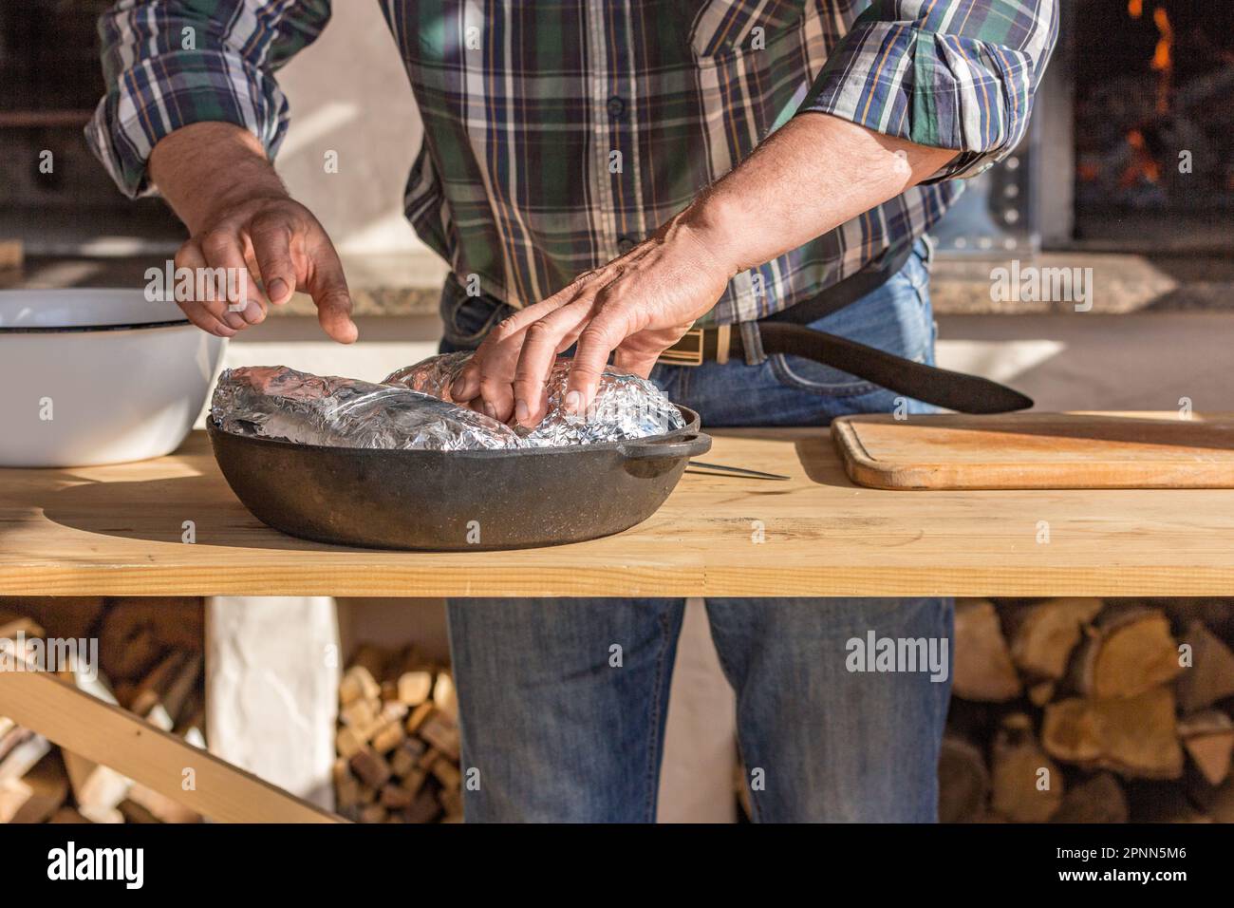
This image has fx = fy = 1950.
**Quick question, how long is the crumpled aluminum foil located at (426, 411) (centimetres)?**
27.9 cm

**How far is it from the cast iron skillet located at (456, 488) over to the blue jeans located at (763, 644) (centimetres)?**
46.0 cm

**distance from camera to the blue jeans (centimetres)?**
151.0 cm

